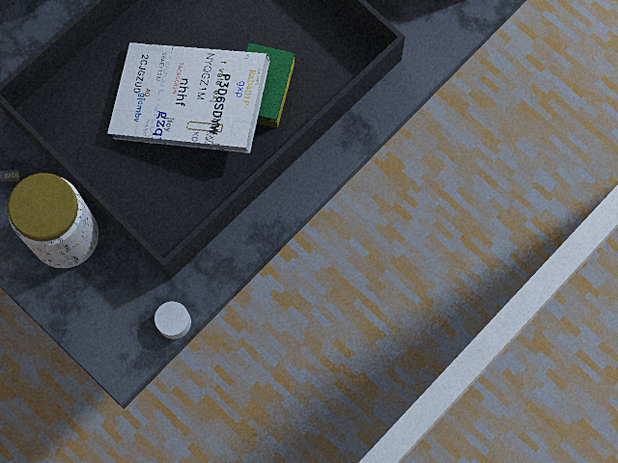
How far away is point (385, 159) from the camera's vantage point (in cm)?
230.9

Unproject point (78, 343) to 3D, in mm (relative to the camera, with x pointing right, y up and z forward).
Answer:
(-274, -134, 1539)

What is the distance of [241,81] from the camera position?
155.8 centimetres

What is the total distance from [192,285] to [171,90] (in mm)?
240

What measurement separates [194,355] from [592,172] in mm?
775

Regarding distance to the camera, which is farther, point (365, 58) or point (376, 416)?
point (376, 416)

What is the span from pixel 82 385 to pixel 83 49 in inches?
30.33

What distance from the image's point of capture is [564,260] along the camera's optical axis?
38.27 inches

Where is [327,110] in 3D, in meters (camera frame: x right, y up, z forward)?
(0.022, 0.144, 1.531)

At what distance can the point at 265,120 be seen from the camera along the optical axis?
158.0 centimetres

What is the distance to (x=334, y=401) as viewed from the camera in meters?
2.20

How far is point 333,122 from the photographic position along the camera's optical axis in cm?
159.5

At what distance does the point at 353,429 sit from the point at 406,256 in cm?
31.7

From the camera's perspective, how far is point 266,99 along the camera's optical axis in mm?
1576

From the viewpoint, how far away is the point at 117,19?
5.374 feet

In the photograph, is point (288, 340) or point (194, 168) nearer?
point (194, 168)
